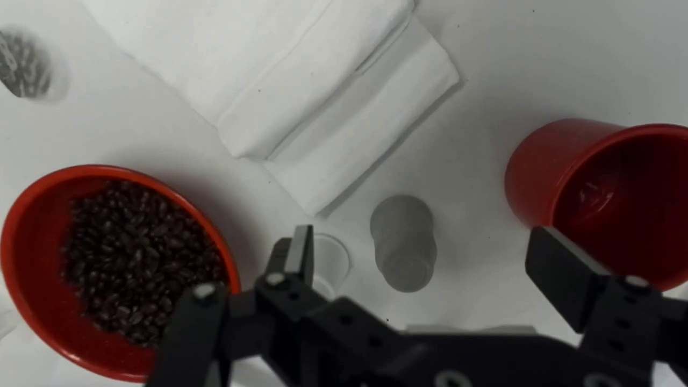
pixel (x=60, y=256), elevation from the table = 1 inch
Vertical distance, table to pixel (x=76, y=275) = 1 inch
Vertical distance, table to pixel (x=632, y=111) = 0 inches
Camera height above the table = 11 inches
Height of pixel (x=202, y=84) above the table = 1 inch
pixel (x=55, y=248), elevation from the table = 1 inch
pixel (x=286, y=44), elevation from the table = 1 inch
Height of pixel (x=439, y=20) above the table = 0 inches
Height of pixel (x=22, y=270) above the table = 2 inches
